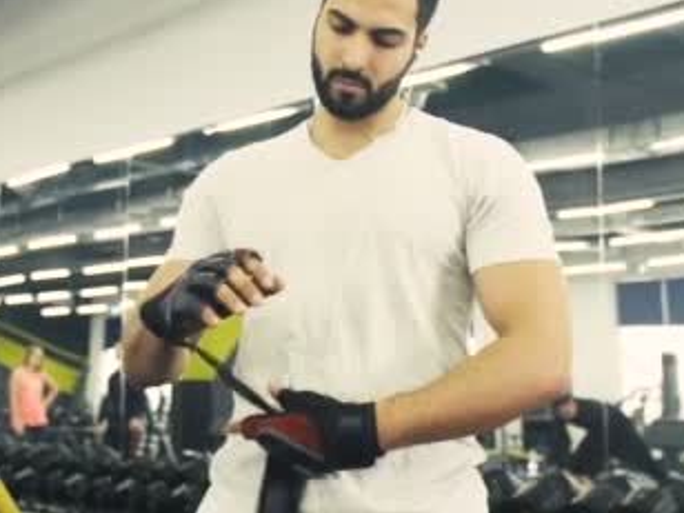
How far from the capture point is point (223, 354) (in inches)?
157

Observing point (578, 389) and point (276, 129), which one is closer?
point (578, 389)

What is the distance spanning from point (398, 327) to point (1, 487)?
2.14 feet

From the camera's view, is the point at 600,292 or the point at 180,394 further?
the point at 180,394

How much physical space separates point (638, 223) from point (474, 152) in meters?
2.46

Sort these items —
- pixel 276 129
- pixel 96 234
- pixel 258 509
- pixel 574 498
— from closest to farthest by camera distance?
1. pixel 258 509
2. pixel 574 498
3. pixel 276 129
4. pixel 96 234

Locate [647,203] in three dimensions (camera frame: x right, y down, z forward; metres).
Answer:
(0.92, -0.16, 3.38)

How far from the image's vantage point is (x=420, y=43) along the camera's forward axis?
1127 mm

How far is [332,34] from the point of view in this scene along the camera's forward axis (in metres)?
1.09

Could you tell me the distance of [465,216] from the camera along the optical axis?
1.05m

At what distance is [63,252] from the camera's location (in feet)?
18.8

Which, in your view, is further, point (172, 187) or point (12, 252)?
point (12, 252)

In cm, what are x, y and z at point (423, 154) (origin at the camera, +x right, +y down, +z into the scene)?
(8, -10, 108)

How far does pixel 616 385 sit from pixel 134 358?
257 cm

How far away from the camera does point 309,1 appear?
4524mm

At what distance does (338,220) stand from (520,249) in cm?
17

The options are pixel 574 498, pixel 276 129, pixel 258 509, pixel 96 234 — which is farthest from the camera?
pixel 96 234

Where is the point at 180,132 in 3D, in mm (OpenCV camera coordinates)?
(-736, -568, 5029)

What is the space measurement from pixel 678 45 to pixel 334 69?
8.24ft

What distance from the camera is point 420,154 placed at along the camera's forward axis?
1079 mm

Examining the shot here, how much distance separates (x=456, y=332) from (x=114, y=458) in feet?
14.2

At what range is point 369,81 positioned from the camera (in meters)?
1.08

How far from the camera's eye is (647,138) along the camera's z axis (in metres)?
3.42
